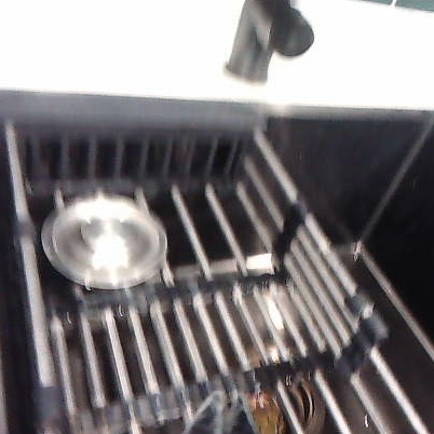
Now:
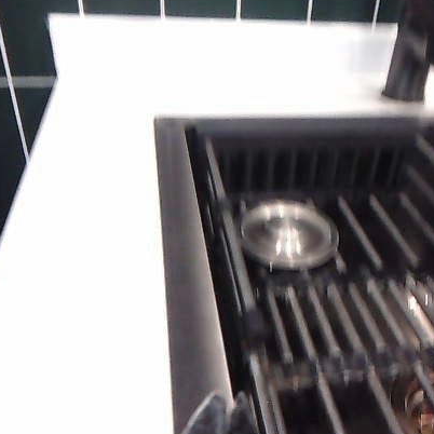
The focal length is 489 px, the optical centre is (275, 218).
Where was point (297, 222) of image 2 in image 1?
[122, 226]
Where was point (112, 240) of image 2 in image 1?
out of view
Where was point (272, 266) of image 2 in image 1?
[89, 284]
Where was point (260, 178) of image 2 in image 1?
[80, 166]
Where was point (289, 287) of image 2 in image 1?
[107, 308]
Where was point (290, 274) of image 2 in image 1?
[110, 292]
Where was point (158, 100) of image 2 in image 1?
out of view
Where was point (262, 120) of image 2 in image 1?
[81, 101]
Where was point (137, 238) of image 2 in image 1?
out of view
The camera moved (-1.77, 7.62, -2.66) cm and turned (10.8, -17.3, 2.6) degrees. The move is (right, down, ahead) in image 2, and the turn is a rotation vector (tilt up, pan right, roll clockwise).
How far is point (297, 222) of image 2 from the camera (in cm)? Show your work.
Same point in image 1: (122, 226)
Lens distortion: small
Without the rotation = (122, 226) rotated by (-10.8, 17.3, -2.6) degrees = (276, 321)
Shift in y = 321 − 222 = 99 px
Pixels from centre = 321 − 218 = 103 px
Depth = (focal length × move down − pixels from centre × move ahead) / shift = (489 × 7.62 − 103 × (-2.66)) / 99 = (3726.18 − (-273.98)) / 99 = 4000.16 / 99 = 40.4 cm
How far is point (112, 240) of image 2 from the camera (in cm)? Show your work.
Same point in image 1: out of view, so can't triangulate
Depth by eye ≈ 28.0 cm
